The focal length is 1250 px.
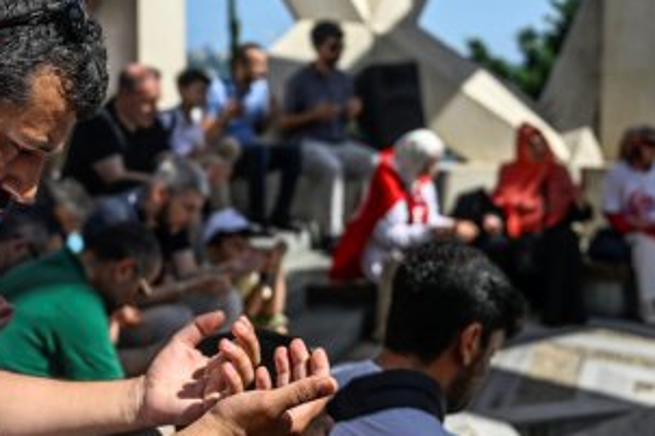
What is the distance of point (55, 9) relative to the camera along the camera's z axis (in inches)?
76.4

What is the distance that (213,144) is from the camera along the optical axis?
7638 millimetres

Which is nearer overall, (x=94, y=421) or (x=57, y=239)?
(x=94, y=421)

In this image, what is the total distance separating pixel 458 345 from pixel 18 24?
1.47 m

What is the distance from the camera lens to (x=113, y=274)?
423cm

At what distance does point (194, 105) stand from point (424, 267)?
4797mm

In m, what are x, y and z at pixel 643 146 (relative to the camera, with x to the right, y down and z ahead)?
(2.23, -0.51, 9.01)

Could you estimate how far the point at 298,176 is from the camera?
28.4 feet

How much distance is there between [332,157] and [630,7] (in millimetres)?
5430

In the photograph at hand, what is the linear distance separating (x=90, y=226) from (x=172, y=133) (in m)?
2.22

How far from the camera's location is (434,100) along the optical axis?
12484mm

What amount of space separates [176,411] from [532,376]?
5.08m

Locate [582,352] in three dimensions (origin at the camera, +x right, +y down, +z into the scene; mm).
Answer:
(1526, 805, 7662)

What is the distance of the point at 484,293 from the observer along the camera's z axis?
2.96 m

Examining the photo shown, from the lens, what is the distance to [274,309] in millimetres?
6622

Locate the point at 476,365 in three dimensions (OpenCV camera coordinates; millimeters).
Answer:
(356, 354, 3058)

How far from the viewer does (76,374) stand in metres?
3.45

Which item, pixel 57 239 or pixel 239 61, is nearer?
pixel 57 239

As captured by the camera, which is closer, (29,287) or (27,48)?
(27,48)

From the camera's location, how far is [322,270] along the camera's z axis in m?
8.31

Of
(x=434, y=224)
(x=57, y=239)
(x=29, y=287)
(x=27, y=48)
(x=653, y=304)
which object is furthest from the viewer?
(x=653, y=304)

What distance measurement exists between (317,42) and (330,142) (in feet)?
2.47

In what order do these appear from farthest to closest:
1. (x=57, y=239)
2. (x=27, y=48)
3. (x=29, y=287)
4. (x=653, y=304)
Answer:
(x=653, y=304), (x=57, y=239), (x=29, y=287), (x=27, y=48)
